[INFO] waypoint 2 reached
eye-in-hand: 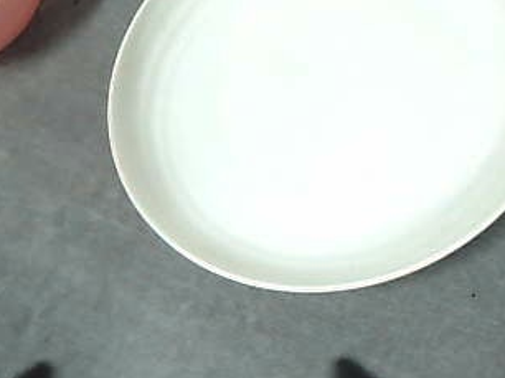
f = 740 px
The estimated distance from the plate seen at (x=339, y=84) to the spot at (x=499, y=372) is 14.4 cm.
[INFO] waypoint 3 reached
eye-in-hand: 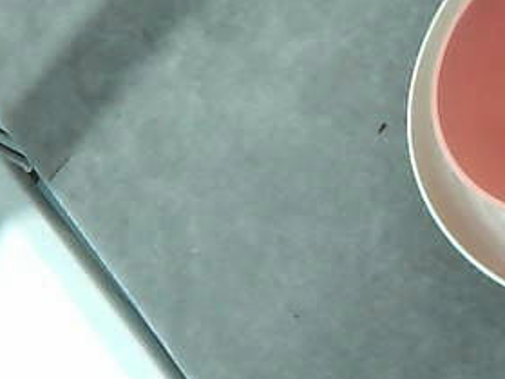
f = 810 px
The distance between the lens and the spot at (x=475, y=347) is 32.3 cm.
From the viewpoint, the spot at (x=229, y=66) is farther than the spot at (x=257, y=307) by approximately 7.5 cm.
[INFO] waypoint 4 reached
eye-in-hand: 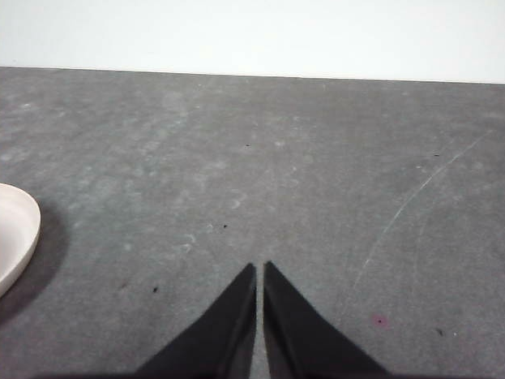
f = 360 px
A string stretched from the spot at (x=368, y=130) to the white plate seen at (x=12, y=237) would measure 42.1 cm.
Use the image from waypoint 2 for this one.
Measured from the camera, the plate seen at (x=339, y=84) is 35.5 cm away.
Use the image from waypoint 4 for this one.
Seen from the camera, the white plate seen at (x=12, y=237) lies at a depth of 30.4 cm.
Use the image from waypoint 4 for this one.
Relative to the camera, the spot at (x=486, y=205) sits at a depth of 35.0 cm.
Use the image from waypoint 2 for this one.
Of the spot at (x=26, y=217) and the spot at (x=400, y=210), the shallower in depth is the spot at (x=400, y=210).
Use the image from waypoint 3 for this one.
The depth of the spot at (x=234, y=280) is 40.5 cm.
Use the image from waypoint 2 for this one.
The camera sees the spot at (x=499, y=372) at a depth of 29.7 cm.
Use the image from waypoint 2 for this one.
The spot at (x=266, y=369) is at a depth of 31.8 cm.
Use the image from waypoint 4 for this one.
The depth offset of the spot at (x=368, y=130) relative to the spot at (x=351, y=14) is -11.9 cm.
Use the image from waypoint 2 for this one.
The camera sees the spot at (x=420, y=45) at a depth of 35.2 cm.
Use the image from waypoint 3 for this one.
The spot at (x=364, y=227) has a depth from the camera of 37.6 cm.
